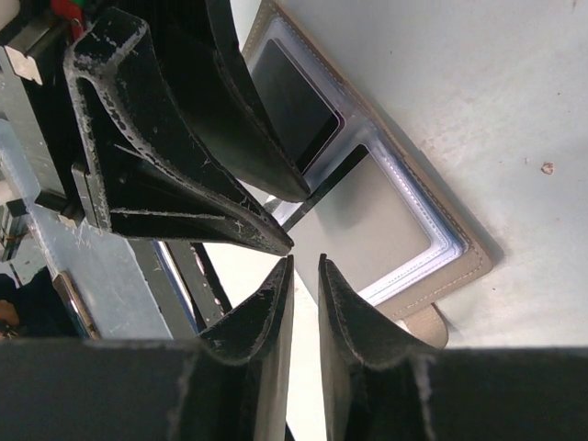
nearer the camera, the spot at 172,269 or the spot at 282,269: spot at 282,269
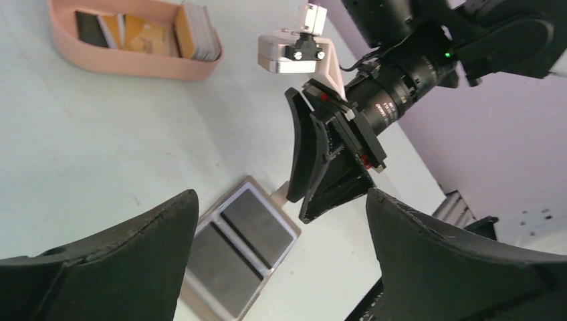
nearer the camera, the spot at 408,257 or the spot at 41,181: spot at 408,257
